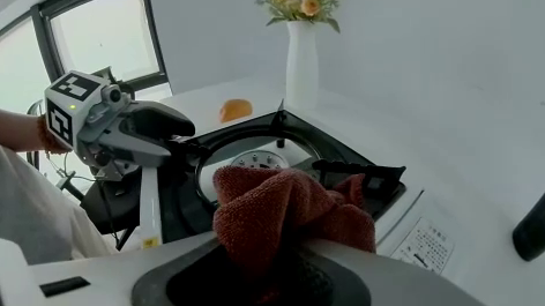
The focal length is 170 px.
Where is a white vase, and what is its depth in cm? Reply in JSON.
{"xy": [301, 65], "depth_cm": 43.1}
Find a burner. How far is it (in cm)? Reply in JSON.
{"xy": [256, 159], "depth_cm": 20.3}
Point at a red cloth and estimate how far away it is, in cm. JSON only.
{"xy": [283, 208], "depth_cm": 8.7}
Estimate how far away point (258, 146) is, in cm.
23.0
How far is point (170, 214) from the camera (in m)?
0.147
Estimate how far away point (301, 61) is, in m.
0.427
